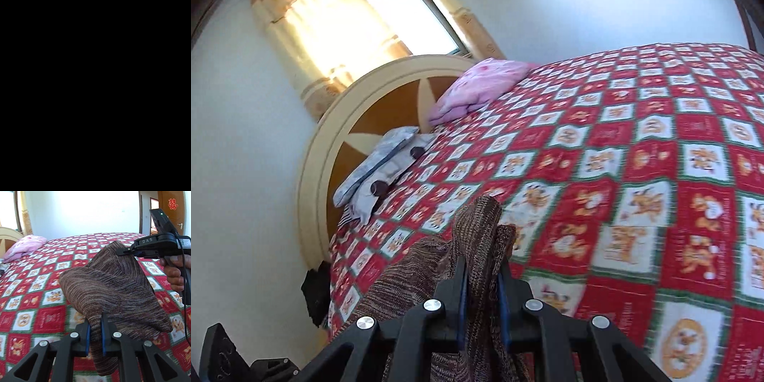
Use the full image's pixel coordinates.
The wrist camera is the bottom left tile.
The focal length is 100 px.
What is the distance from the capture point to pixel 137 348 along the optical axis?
0.06 metres

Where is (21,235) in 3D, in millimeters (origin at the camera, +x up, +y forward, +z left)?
(776, 1055, 1114)

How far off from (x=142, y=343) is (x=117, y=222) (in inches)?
98.30

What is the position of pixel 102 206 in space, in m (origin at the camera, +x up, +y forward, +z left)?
(1.769, 1.711, -0.153)

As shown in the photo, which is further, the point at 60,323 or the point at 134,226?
the point at 134,226

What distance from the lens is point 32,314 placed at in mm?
262

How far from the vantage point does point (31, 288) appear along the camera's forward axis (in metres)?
0.37

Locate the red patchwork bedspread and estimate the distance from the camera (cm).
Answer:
[36, 303], 30.2 cm

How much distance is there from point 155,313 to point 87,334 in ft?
0.55

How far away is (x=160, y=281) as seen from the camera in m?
0.34

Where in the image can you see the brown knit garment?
[112, 289]

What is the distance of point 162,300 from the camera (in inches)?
10.65

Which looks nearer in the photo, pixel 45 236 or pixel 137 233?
pixel 137 233

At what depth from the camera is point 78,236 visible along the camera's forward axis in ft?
4.19

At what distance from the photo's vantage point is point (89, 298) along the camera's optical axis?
0.422ft

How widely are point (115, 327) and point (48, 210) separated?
2453 mm

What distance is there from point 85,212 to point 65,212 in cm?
43.3

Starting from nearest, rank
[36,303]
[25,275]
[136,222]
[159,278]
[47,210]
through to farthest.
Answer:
[36,303], [159,278], [25,275], [47,210], [136,222]

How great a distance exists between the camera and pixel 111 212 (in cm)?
180.1
